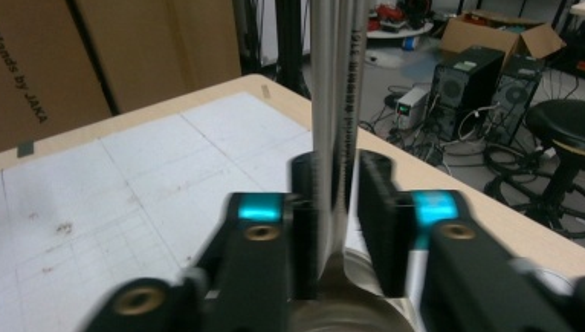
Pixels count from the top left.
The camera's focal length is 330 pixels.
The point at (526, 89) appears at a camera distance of 137 centimeters.
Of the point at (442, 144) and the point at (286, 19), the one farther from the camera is the point at (442, 144).
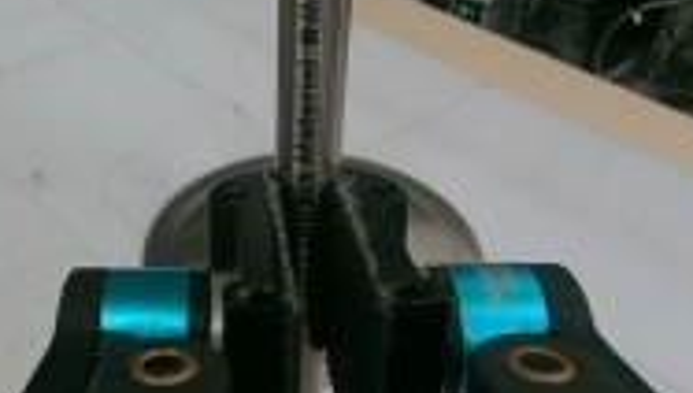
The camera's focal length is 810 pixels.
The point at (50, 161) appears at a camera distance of 40 centimeters.
